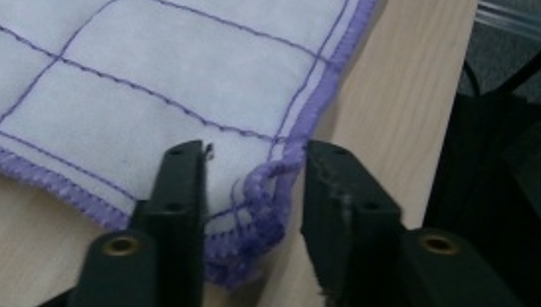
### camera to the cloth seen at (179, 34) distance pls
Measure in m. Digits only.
0.156

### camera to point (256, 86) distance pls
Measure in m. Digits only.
0.147

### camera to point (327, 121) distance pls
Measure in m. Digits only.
0.154

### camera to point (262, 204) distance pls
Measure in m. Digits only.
0.100

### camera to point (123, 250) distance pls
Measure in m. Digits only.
0.067

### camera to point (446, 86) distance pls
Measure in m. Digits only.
0.172

